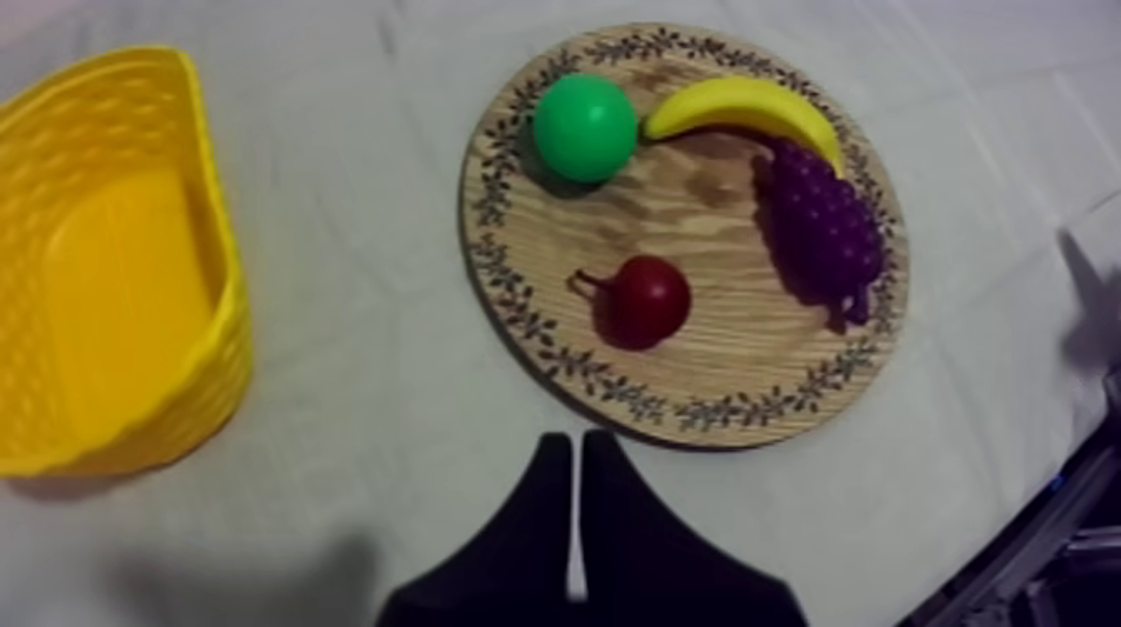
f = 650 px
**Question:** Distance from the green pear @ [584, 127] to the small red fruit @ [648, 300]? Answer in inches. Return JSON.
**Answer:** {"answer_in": 4.3}

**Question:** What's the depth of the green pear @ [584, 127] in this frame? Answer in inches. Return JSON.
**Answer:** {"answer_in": 14.6}

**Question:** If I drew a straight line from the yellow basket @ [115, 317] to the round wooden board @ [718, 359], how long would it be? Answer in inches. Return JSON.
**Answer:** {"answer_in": 15.3}

